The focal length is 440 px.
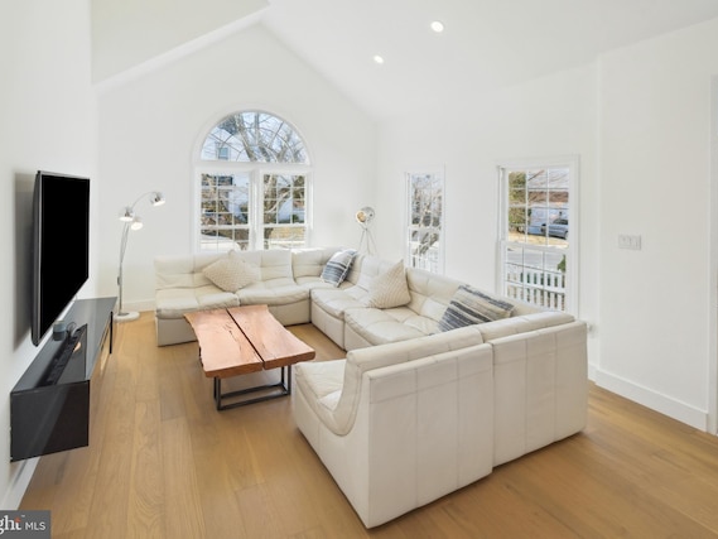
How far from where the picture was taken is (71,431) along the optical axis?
2212mm

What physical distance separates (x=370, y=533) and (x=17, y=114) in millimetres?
2677

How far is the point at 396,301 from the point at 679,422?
2493mm

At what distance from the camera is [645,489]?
233 cm

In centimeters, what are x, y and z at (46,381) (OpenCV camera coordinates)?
(-161, 58, 229)

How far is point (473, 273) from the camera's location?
17.0ft

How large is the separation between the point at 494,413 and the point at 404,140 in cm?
497

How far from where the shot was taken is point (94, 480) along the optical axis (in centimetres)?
245

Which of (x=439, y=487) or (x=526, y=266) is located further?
(x=526, y=266)

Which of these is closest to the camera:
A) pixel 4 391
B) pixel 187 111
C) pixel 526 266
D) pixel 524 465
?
pixel 4 391

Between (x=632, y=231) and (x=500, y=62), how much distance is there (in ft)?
6.86

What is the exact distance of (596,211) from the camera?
146 inches

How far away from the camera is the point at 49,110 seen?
2.92m

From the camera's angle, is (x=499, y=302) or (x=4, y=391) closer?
(x=4, y=391)

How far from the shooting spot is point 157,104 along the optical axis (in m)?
5.85

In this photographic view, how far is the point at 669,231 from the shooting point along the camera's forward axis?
3112mm

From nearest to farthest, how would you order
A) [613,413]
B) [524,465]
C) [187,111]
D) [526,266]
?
[524,465], [613,413], [526,266], [187,111]

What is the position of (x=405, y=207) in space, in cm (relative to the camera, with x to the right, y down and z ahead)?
(71, -94, 662)

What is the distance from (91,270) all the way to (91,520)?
3.56 m

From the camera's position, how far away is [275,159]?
6.73 metres

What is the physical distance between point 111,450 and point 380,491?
1.78 meters

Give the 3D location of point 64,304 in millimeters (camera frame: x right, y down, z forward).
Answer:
(-1936, 233, 2925)

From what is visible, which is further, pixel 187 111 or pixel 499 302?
pixel 187 111
